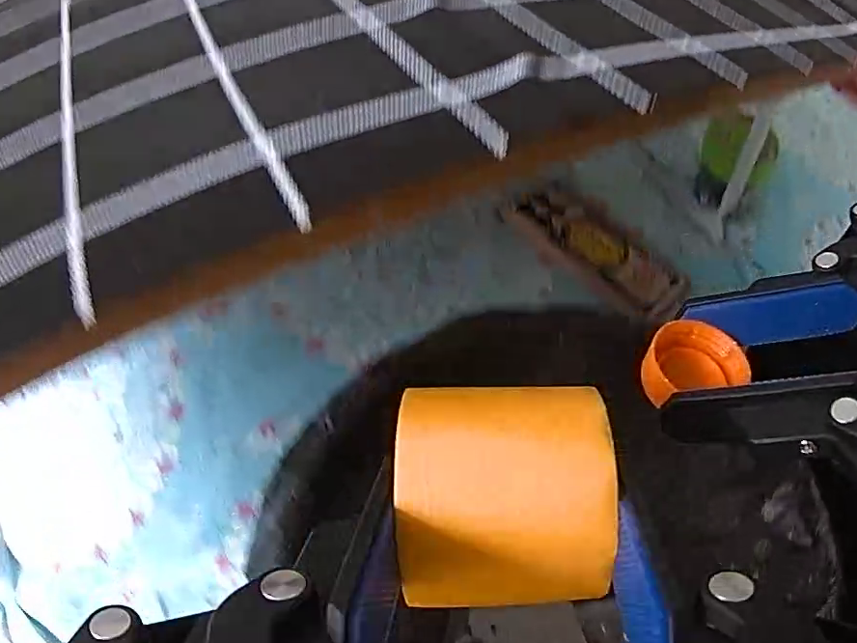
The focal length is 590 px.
Which direction, left or right in the image, do you nudge the yellow tape roll to move it nearer the orange cap at (691, 352)?
=> Right.
Which way, leftward or rightward in the camera's view, must the orange cap at (691, 352) be slid to knock into the yellow tape roll?
=> Leftward.
Suppose a depth sensor read the yellow tape roll as exactly as far away as the orange cap at (691, 352), and the reading for the orange cap at (691, 352) was accurate. Was the reading for the yellow tape roll too low or too high?
=> Too high.
If the yellow tape roll is ranked as more distant from the camera than the orange cap at (691, 352), is that ranking correct or wrong?
=> Wrong.
